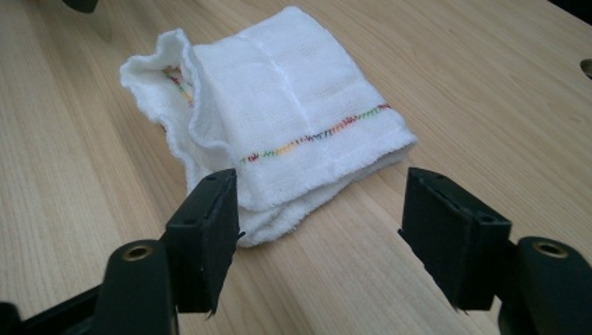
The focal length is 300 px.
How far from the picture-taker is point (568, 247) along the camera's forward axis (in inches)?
2.57

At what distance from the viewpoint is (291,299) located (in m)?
0.148

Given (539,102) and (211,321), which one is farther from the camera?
(539,102)

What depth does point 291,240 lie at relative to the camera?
16.4 centimetres

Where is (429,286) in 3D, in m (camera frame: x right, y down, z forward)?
(0.071, 0.064, 0.161)

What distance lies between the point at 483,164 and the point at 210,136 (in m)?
0.187

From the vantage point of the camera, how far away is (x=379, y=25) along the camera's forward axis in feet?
0.959

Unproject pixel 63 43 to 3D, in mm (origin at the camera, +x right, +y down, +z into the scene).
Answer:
(-171, -91, 222)

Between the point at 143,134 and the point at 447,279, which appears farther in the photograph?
the point at 143,134

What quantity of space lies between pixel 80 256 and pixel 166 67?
0.114 meters

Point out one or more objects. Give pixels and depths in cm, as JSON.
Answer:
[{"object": "cloth", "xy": [279, 126], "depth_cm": 17.9}]

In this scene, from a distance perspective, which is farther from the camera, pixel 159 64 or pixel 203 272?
pixel 159 64

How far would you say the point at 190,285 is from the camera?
0.229 ft

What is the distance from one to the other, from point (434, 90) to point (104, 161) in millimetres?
247

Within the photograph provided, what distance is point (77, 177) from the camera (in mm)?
167

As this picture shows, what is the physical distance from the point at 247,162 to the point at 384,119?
8.6 centimetres

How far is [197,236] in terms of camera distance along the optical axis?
68 mm

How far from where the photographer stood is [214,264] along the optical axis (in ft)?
0.243
